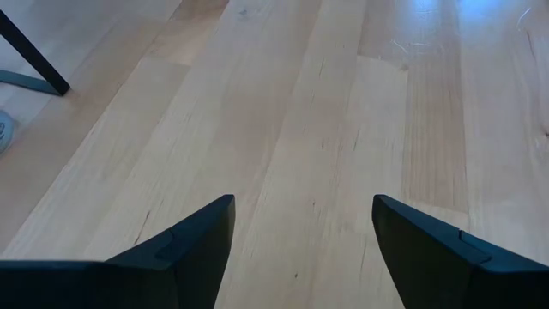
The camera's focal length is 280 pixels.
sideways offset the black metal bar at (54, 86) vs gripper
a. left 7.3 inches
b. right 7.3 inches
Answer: a.
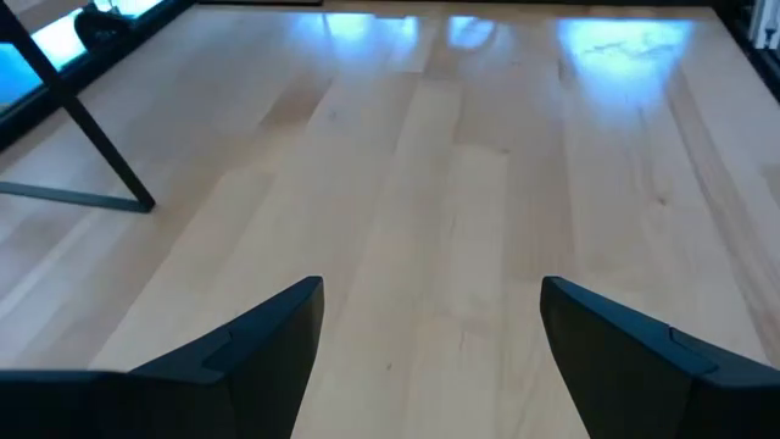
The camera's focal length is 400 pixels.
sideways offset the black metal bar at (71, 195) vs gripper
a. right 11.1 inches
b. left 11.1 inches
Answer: b.
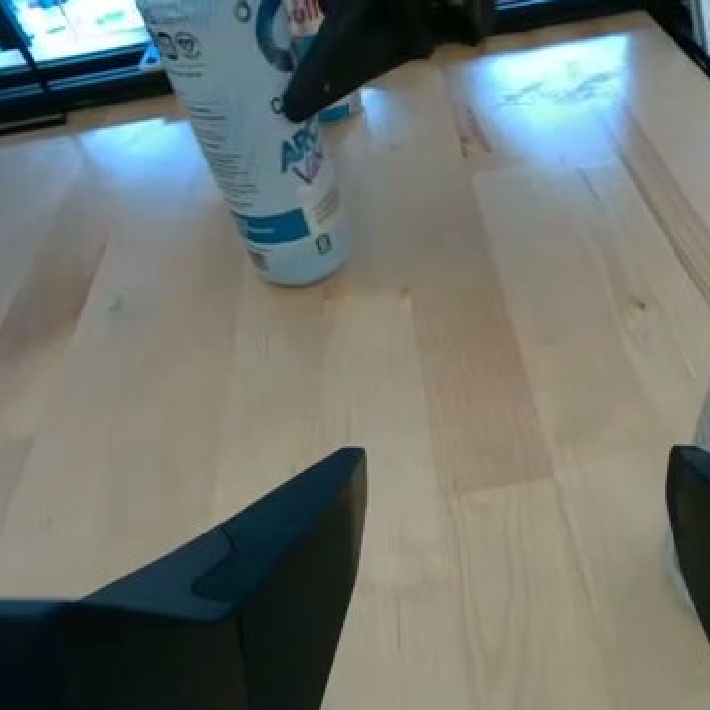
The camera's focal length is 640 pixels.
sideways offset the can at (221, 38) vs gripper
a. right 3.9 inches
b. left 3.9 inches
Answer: b.
